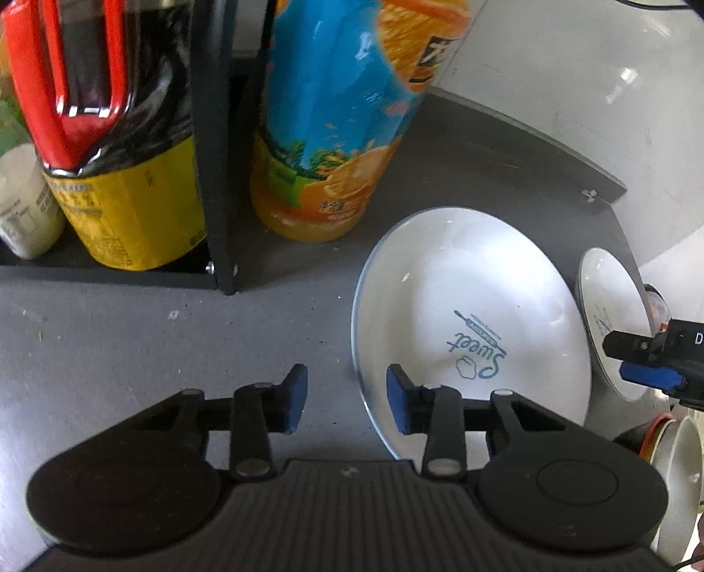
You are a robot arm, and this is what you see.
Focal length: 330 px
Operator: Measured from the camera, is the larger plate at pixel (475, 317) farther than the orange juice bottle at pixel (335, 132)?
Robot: Yes.
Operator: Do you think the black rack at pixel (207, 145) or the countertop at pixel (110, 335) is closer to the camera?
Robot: black rack
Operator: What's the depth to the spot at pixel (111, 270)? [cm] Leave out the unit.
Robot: 15.6
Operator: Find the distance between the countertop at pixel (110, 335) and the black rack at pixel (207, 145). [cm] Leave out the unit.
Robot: 14.6
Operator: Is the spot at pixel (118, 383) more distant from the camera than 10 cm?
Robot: Yes.
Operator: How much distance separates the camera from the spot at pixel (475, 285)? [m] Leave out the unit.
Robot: 0.247
